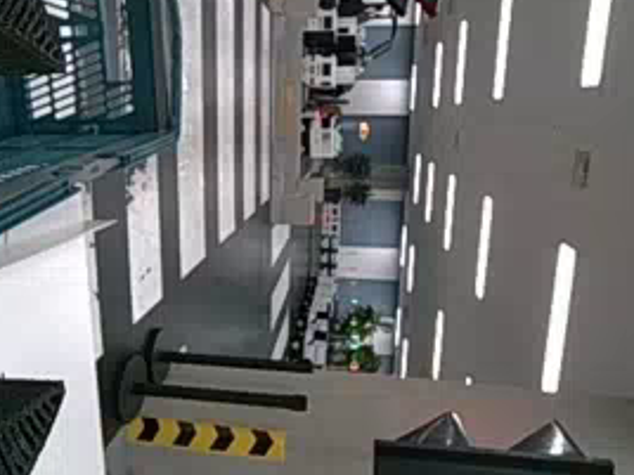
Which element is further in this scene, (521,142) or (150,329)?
(521,142)

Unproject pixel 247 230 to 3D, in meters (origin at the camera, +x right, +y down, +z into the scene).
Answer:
(-0.731, -0.074, 5.270)

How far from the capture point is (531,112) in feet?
16.57

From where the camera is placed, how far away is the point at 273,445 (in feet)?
7.95

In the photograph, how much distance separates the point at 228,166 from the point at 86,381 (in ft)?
12.46

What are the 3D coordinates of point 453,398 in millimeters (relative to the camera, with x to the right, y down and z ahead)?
(739, 889, 2948)

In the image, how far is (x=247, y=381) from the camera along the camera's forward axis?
3098 mm

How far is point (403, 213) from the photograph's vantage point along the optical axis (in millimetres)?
12609

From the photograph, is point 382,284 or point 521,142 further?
point 382,284

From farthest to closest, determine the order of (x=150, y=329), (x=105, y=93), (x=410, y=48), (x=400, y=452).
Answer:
1. (x=410, y=48)
2. (x=150, y=329)
3. (x=400, y=452)
4. (x=105, y=93)

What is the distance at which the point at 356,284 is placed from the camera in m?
13.00

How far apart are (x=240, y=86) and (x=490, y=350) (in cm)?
395.6

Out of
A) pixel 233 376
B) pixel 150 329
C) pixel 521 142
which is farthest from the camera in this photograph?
pixel 521 142

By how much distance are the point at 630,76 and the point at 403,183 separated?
915.9 cm

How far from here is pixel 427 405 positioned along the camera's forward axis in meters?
2.86

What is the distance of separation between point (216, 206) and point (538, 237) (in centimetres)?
281.7

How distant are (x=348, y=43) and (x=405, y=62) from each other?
3296 mm

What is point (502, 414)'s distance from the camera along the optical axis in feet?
9.18

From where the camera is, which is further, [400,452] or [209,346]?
[209,346]

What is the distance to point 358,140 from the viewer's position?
12519 mm

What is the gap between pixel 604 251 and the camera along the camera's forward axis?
3.55 m

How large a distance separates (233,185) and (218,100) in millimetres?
863

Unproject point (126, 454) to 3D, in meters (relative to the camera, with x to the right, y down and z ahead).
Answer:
(-0.954, 1.094, 2.490)
